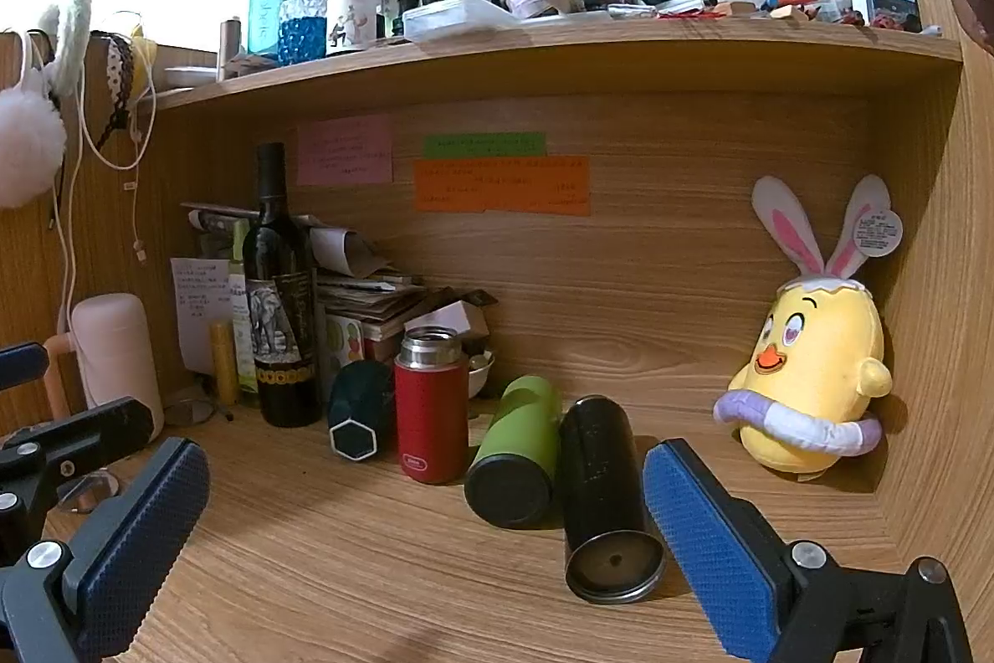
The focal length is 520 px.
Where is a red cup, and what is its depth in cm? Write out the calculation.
Pixel: (432, 365)
Opposite edges: (430, 327), (434, 483)
Size in pixels = √((434 - 430)² + (483 - 327)²) = 156 px
Real size ≈ 13.2 cm
Distance from the camera = focal length × real size / size in pixels = 520 × 13.2 / 156 = 44.0 cm
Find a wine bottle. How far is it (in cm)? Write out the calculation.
Pixel: (278, 278)
Opposite edges: (246, 288), (312, 282)
Size in pixels = √((312 - 246)² + (288 - 282)²) = 66 px
Real size ≈ 6.7 cm
Distance from the camera = focal length × real size / size in pixels = 520 × 6.7 / 66 = 52.8 cm
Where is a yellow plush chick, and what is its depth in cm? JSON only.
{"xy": [808, 384], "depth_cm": 32.6}
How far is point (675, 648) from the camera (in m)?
0.22
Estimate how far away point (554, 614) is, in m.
0.27
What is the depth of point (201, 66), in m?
0.58
